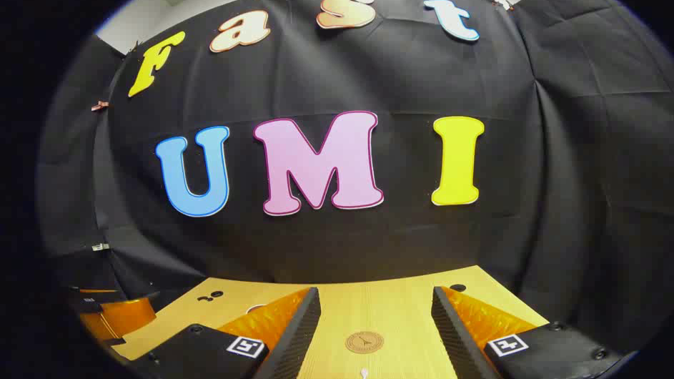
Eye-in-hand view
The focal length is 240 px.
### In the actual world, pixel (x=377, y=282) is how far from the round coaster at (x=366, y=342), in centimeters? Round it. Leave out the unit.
31

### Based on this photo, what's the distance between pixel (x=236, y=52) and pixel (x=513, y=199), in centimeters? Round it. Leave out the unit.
111

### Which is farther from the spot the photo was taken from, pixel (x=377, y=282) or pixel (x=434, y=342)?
pixel (x=377, y=282)

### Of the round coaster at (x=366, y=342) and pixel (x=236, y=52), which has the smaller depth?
round coaster at (x=366, y=342)

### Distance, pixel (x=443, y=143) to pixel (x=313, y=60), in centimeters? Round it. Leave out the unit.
49

